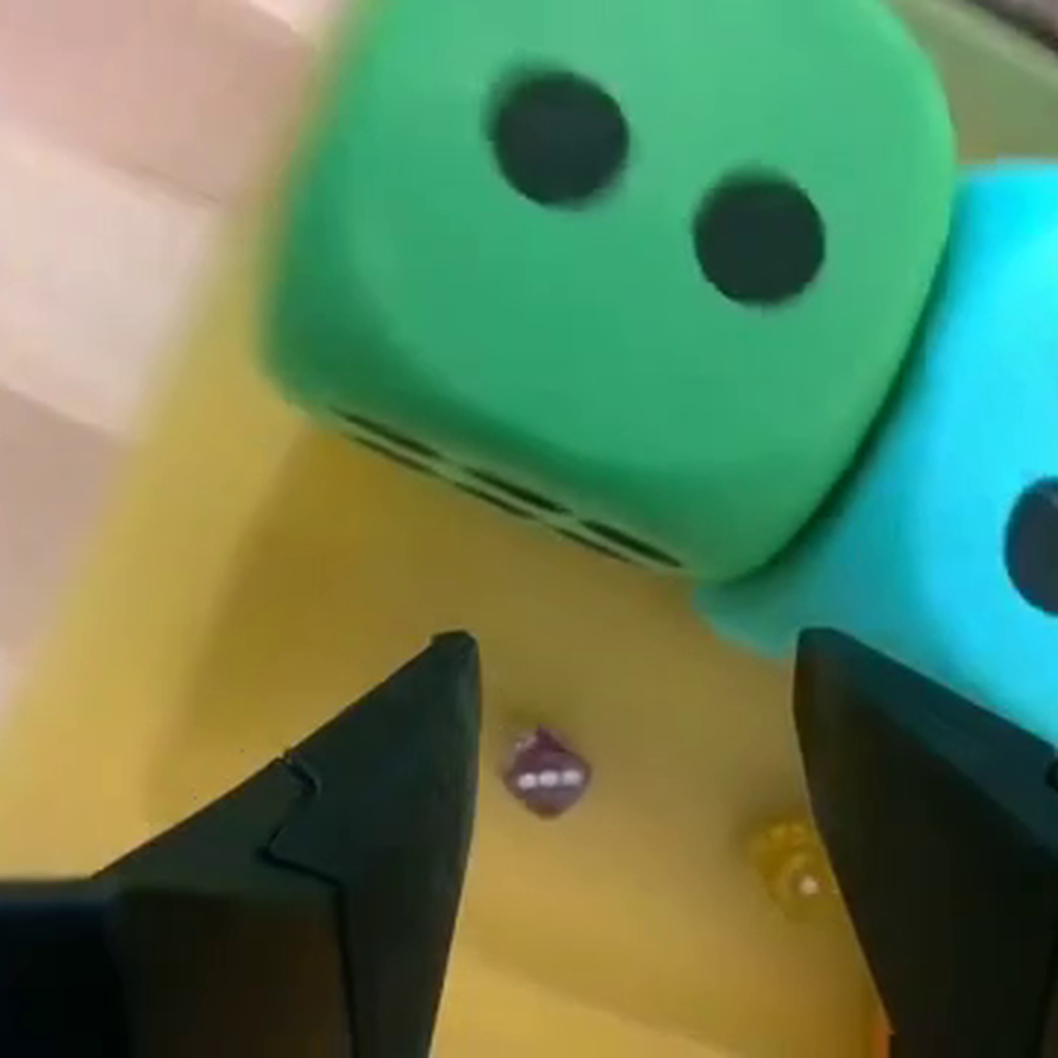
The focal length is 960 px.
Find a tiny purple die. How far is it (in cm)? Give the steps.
Location: (545, 777)
Edge pixels: (513, 746), (575, 800)
Span in pixels = sqrt((575 - 513)^2 + (800 - 746)^2) = 82 px
Actual span ≈ 1.7 cm
Distance = focal length * actual span / span in pixels = 960 * 1.7 / 82 = 19.9 cm
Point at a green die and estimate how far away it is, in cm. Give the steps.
Location: (615, 218)
Edge pixels: (310, 132), (913, 333)
Span in pixels = sqrt((913 - 310)^2 + (333 - 132)^2) = 636 px
Actual span ≈ 7.6 cm
Distance = focal length * actual span / span in pixels = 960 * 7.6 / 636 = 11.5 cm
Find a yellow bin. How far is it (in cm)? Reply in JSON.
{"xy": [283, 568], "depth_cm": 18.5}
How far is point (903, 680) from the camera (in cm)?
9.1
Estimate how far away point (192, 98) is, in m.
0.182
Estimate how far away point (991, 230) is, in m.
0.121
